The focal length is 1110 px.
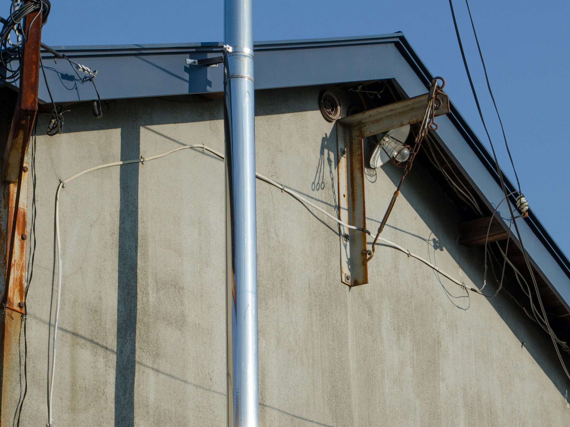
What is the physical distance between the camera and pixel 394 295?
25.8 ft

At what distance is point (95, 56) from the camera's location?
5.85m

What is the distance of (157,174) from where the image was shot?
20.8 ft

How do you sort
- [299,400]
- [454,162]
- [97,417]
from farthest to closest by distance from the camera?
[454,162], [299,400], [97,417]

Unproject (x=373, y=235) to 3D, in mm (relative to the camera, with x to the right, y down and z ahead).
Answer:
(619, 153, 7792)

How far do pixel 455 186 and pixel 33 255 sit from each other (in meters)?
3.75

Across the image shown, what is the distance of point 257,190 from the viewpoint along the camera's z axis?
276 inches

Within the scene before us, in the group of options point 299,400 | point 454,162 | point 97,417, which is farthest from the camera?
point 454,162

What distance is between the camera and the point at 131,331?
5919 mm

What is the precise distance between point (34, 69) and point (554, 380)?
5777 millimetres

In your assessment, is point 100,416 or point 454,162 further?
point 454,162

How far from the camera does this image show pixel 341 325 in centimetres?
731

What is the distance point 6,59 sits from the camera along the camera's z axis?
525 centimetres

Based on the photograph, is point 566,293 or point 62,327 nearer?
point 62,327

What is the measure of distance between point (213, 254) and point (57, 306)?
1.12 metres

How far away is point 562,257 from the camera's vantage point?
9.03 meters

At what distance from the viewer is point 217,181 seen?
6664 mm

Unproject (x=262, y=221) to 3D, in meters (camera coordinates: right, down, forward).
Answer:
(-0.14, 0.05, 6.95)

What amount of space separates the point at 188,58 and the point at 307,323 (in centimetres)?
186

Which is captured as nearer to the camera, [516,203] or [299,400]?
[299,400]

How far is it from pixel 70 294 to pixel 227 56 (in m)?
1.47

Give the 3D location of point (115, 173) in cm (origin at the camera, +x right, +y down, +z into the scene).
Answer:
(-92, -22, 614)

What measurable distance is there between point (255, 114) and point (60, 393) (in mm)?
2249
